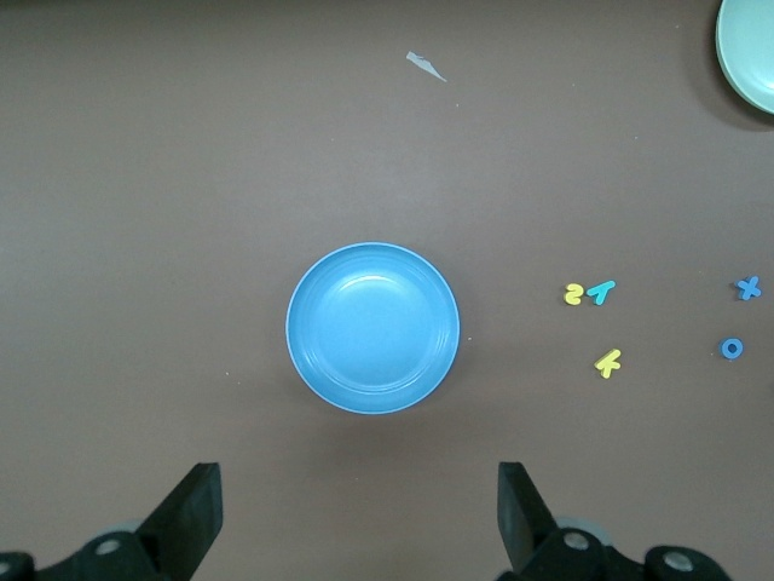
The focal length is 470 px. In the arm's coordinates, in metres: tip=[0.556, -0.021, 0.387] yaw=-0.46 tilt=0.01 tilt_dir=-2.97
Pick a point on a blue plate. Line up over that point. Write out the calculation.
Blue plate: at (371, 326)
Spot straight below the gripper: (385, 318)
Gap right in the picture ~ -0.016 m
Gap up in the picture ~ -0.009 m
Picture right, in the arm's axes = (cos(yaw), sin(yaw)) = (cos(-0.46), sin(-0.46)) = (0.896, -0.444)
Picture up, in the arm's axes = (-sin(yaw), cos(yaw)) = (0.444, 0.896)
Move = gap right * picture right + gap up * picture up = -0.016 * (0.896, -0.444) + (-0.009) * (0.444, 0.896) = (-0.018, -0.001) m
Goal = tip + move = (0.556, -0.021) + (-0.018, -0.001) = (0.538, -0.022) m
Length of the move = sqrt((-0.018)**2 + (-0.001)**2) = 0.018 m
Lined up before the move (within 0.02 m)? 0.018 < 0.02, so yes
